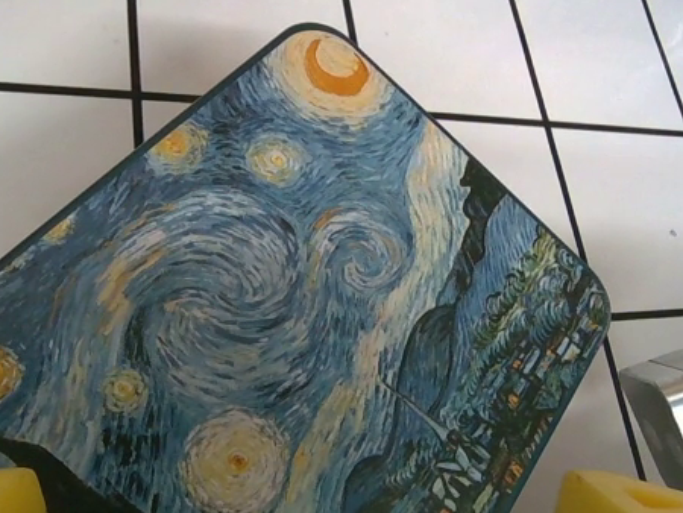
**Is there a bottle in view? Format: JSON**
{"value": false}

**does the starry-night box at x=264, y=322 sit further than 30cm away from the lens
Format: JSON**
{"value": false}

